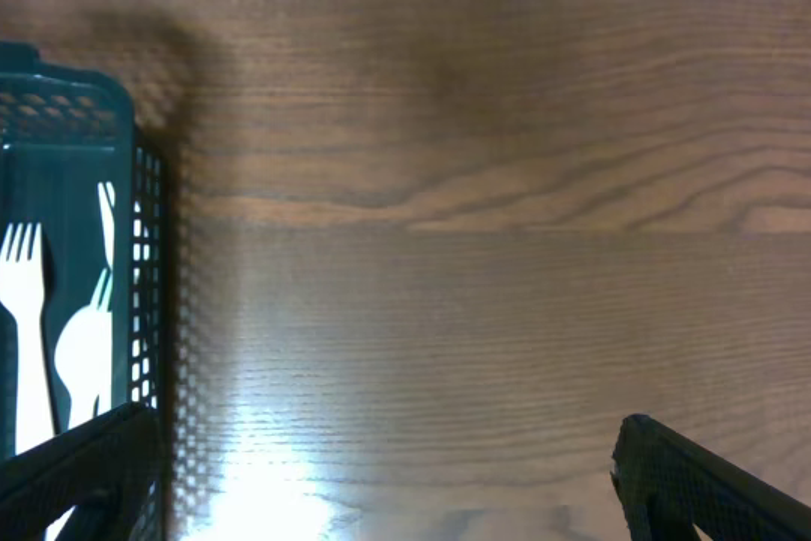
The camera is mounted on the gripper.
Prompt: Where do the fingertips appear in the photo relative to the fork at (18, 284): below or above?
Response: Below.

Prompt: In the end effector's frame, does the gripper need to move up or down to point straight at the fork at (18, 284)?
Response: down

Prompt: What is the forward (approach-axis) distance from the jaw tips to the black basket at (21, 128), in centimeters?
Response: 20.2

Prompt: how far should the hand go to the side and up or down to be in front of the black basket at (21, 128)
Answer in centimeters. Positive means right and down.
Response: -20.1, -3.1

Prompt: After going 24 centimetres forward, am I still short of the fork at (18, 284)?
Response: No.

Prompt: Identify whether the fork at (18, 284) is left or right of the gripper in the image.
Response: left

